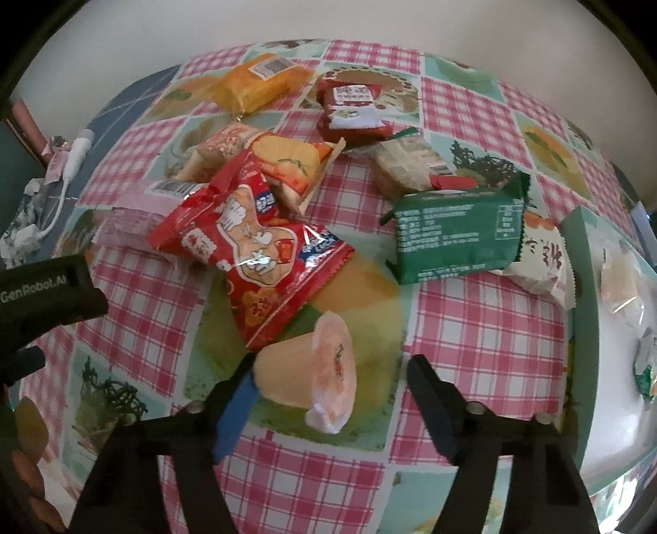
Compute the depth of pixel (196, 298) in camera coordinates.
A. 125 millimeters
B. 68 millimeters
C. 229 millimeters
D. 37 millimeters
A. 125 millimeters
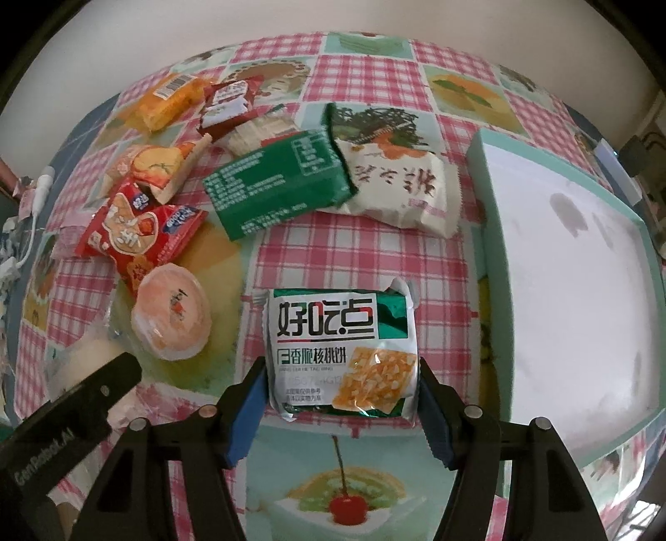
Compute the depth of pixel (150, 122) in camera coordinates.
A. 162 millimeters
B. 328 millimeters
A. 162 millimeters
